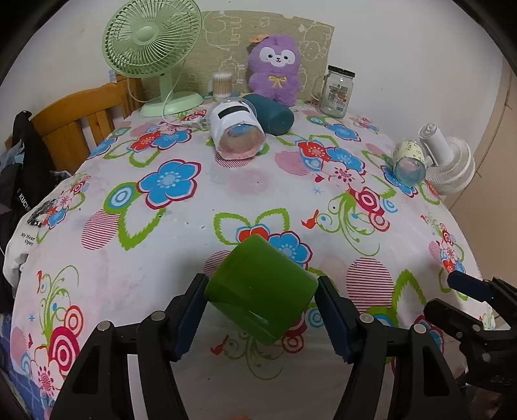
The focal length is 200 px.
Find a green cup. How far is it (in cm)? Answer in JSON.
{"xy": [260, 288], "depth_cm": 9.3}
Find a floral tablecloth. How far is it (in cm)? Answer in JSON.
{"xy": [226, 194], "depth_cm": 21.9}
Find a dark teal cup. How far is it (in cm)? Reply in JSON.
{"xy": [273, 113], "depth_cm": 28.9}
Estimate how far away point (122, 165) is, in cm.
24.7
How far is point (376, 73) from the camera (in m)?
0.437
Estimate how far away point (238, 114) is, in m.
0.219
